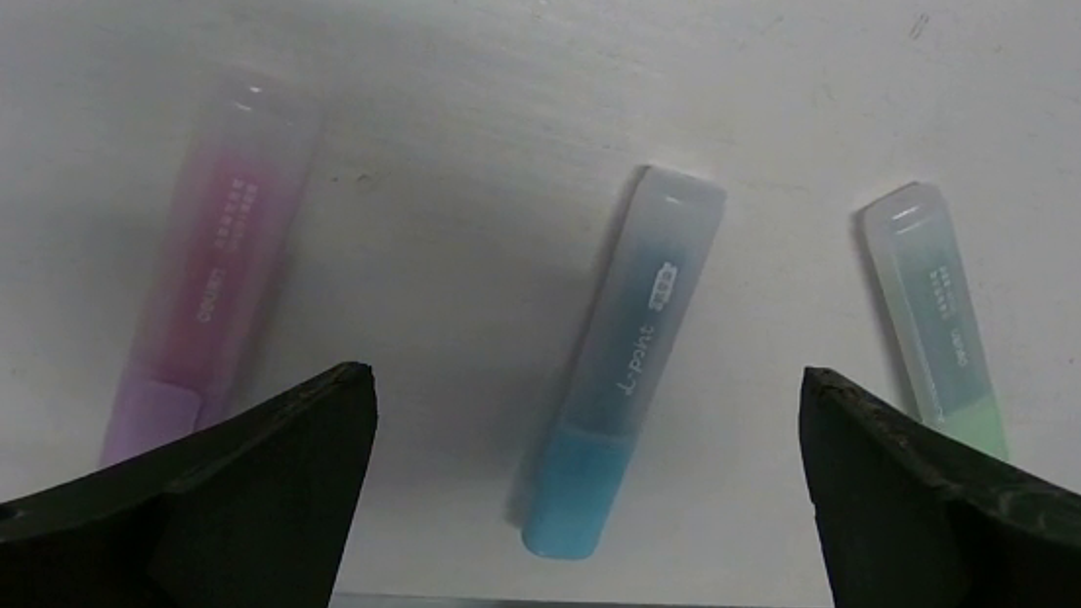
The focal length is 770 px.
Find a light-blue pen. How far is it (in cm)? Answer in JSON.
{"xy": [675, 210], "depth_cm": 19.9}
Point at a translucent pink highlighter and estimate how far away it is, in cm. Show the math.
Location: (245, 171)
Edges: (159, 262), (263, 297)
Span in the image = sqrt((263 - 159)^2 + (297 - 262)^2) = 110 px
True span: about 2.4 cm
Depth = focal length * true span / span in the image = 770 * 2.4 / 110 = 16.8 cm
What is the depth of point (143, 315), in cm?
17.9
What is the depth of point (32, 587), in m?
0.06
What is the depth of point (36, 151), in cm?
16.2
